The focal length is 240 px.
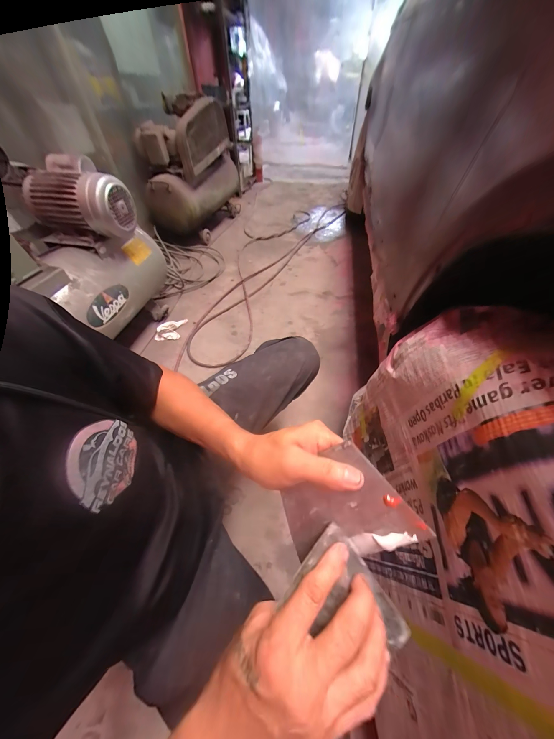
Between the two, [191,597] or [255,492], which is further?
[255,492]

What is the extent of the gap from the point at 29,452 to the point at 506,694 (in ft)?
1.420

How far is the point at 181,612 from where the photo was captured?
35.8 centimetres

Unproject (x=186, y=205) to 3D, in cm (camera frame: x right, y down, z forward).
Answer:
(-54.5, -99.5, 146.5)

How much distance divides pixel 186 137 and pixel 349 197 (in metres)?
1.301

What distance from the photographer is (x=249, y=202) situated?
232.1cm

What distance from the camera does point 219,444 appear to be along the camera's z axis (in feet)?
0.950

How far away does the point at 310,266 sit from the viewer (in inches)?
60.90

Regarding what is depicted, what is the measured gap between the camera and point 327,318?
1.280 meters

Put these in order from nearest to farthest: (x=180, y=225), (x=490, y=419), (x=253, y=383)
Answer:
(x=490, y=419)
(x=253, y=383)
(x=180, y=225)

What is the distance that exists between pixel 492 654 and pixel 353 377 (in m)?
0.886

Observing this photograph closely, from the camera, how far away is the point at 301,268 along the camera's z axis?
153.4cm

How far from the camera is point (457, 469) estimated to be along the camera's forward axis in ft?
0.913

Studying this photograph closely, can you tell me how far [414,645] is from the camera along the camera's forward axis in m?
0.335

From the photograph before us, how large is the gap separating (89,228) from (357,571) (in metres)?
1.208

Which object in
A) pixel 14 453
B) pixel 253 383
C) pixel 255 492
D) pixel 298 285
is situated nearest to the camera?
pixel 14 453

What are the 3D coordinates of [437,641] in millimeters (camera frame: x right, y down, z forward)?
(193, 328, 292)

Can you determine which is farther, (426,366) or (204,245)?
(204,245)

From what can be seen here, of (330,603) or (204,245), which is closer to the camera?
(330,603)

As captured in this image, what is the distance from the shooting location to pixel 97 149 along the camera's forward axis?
127.4 cm

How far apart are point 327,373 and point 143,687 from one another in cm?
97.3

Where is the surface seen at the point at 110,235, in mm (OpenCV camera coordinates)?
(-619, -496, 900)

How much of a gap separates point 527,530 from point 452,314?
0.301 metres
